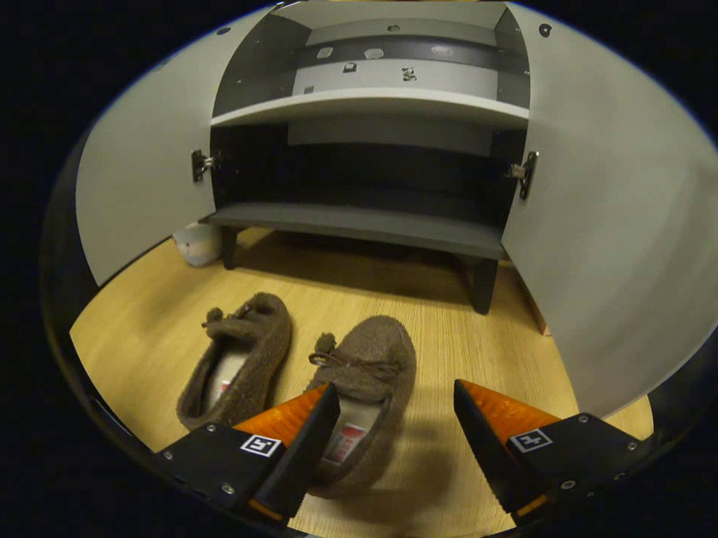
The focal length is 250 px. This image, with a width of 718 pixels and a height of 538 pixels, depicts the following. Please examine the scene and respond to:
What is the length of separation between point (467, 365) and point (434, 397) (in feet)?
0.233

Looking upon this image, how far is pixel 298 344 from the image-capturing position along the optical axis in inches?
12.67

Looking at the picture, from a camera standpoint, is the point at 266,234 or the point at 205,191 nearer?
the point at 205,191

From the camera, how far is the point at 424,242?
0.307m

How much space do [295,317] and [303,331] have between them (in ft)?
0.116

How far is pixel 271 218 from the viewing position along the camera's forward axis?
0.358 meters

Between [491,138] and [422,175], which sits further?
[422,175]

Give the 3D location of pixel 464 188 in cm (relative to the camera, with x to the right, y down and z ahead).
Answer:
(23.5, -21.2, 47.9)

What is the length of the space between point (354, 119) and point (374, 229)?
0.339 m

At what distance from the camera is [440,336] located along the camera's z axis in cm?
31.7

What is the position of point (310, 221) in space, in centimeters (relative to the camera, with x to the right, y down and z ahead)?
(-7.3, -8.0, 34.7)

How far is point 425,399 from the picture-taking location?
0.237 meters

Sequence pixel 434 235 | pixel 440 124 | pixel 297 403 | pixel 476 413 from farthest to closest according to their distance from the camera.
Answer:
pixel 440 124, pixel 434 235, pixel 297 403, pixel 476 413

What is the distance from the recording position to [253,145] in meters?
0.434

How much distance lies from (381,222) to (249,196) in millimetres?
327

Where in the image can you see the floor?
[136,329]

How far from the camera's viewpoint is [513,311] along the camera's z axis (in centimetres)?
34.9

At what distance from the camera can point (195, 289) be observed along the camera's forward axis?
0.435m
